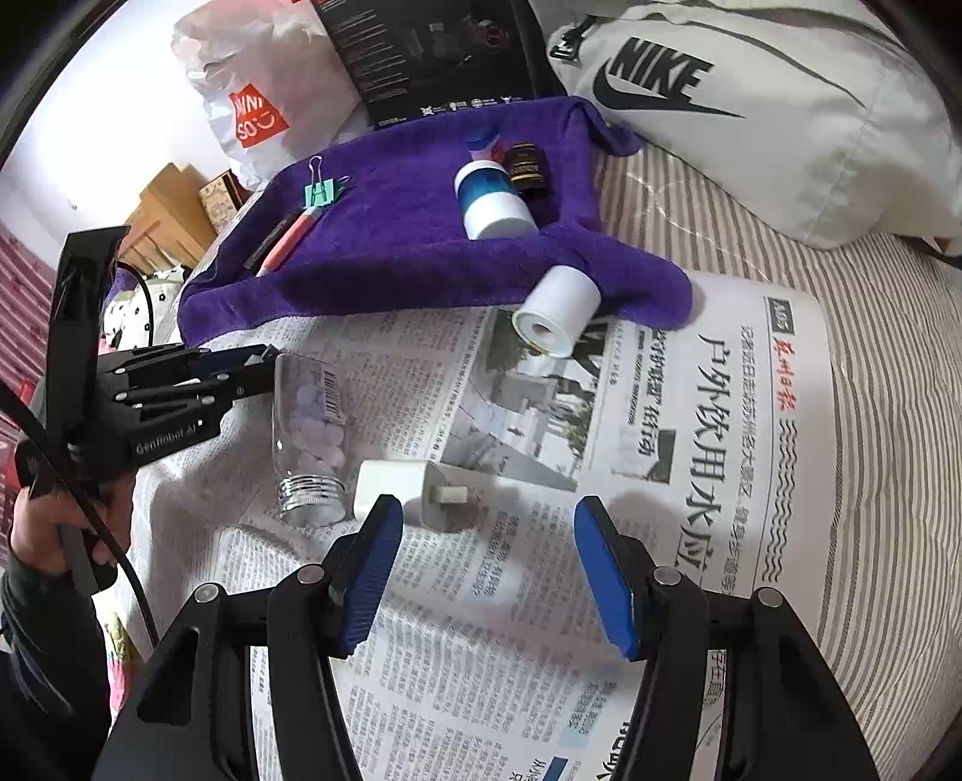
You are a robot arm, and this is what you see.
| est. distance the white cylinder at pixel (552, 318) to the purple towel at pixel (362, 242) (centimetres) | 17.6 |
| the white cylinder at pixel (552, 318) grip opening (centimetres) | 2.7 |
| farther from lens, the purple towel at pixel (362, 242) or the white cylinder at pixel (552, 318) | purple towel |
